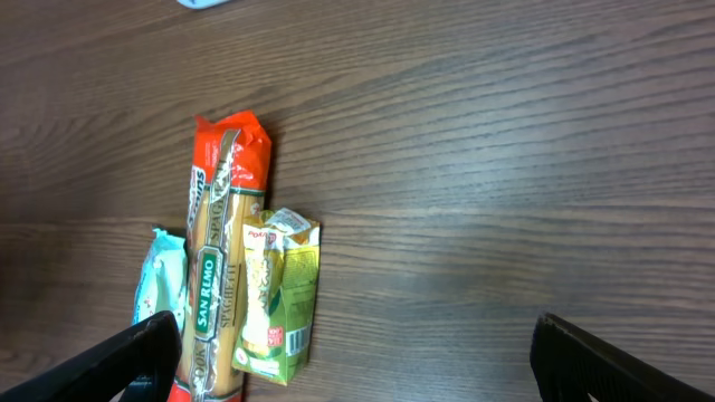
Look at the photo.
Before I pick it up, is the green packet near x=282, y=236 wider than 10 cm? No
